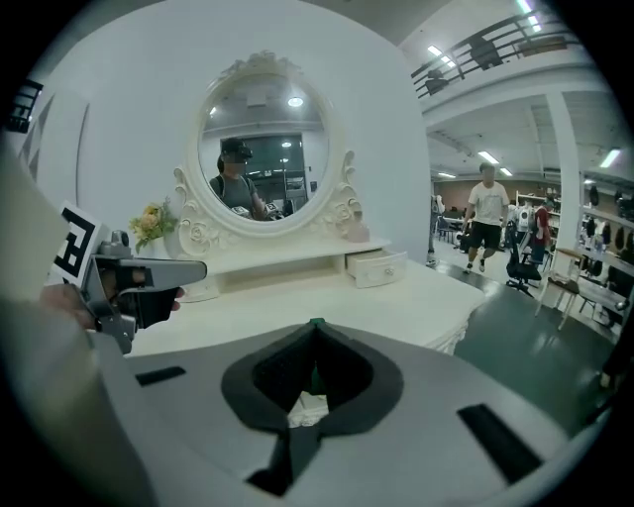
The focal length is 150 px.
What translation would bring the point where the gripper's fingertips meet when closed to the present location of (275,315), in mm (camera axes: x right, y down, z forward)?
(-83, 87, 204)

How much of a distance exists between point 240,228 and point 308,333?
17.41 inches

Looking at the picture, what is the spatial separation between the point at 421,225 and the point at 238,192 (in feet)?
2.814

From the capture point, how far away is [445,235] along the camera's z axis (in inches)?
140.62

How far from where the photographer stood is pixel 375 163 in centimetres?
54.1

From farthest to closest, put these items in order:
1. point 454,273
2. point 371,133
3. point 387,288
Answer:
point 454,273 > point 371,133 > point 387,288

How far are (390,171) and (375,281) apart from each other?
50.2cm

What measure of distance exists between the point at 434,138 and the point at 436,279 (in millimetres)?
3822

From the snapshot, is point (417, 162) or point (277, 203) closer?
point (277, 203)

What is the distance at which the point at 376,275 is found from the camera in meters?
0.373

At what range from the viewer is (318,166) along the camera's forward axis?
515 mm

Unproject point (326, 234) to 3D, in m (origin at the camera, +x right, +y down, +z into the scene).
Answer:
(0.036, -0.065, 0.534)

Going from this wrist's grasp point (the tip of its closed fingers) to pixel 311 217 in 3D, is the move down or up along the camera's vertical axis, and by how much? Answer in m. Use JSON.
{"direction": "up", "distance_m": 0.170}

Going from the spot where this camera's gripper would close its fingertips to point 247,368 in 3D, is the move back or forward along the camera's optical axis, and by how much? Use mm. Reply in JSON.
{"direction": "back", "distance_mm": 55}

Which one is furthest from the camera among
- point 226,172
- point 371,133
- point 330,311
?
point 371,133

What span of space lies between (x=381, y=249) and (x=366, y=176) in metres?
0.300

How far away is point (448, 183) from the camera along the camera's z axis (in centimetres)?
313.3

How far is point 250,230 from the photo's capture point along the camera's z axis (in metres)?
0.452

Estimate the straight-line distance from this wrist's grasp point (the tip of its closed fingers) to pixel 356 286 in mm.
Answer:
309

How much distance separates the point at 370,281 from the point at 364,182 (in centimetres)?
39.6

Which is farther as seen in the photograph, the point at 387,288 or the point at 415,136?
the point at 415,136

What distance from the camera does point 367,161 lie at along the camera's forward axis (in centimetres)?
52.7

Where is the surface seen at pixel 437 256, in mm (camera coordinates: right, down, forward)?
(2600, 102, 2701)

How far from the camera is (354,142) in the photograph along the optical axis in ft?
1.609

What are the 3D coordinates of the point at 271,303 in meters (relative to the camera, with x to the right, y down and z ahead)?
(-0.112, 0.129, 0.355)

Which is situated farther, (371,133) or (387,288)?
(371,133)

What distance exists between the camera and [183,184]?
35.8 centimetres
